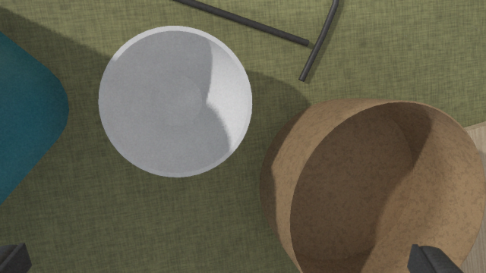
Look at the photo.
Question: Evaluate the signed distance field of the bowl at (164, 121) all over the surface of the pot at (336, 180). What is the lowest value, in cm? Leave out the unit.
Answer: 3.3

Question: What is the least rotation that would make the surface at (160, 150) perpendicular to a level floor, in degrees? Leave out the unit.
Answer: 32

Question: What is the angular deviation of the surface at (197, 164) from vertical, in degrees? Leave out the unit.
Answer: 11

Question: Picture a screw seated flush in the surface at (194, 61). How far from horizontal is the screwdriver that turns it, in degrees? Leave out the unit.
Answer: 39

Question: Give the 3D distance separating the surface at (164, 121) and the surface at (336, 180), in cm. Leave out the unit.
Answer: 14.7

